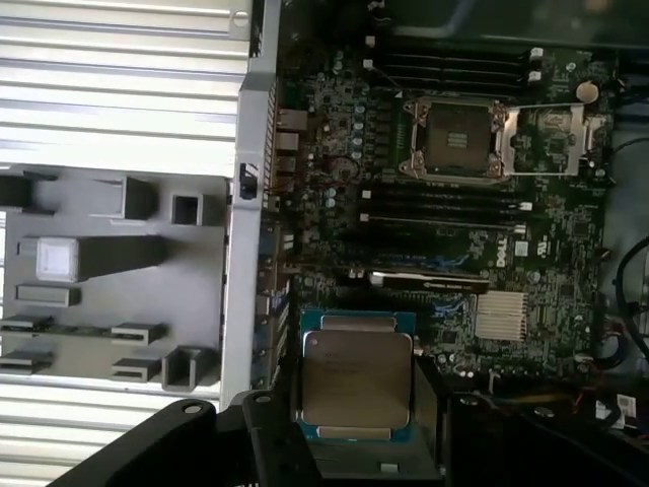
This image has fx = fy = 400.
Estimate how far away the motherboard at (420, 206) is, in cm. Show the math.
Physical span ≈ 30.4 cm
Edge pixels: (276, 198), (602, 217)
Span in pixels = sqrt((602 - 276)^2 + (217 - 198)^2) = 327 px
Distance = focal length * physical span / span in pixels = 400 * 30.4 / 327 = 37.2 cm
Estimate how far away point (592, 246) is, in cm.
37.3
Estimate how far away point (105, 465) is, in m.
0.078
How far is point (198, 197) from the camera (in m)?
0.351
